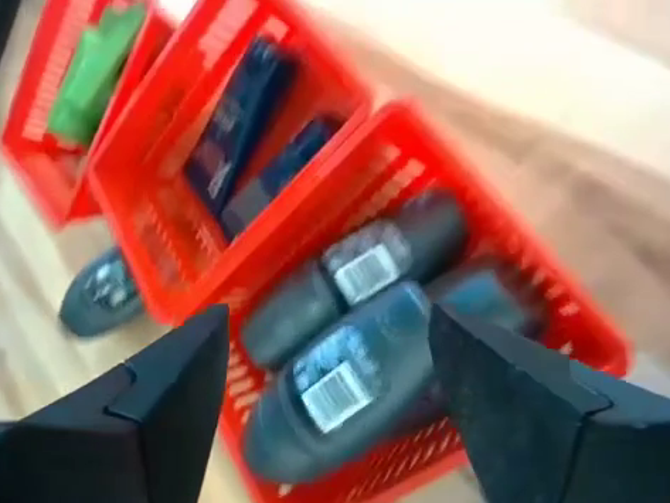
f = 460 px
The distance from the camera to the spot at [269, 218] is 19.2 cm.
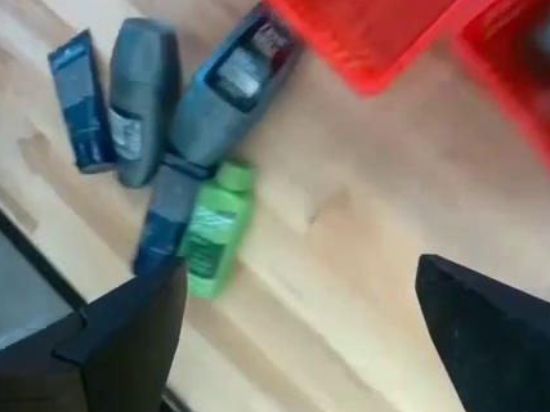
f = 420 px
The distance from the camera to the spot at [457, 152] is 23.2 cm.
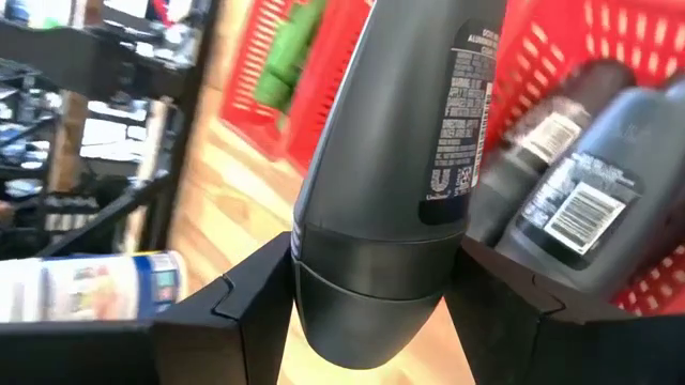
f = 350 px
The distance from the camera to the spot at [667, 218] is 11.9 cm.
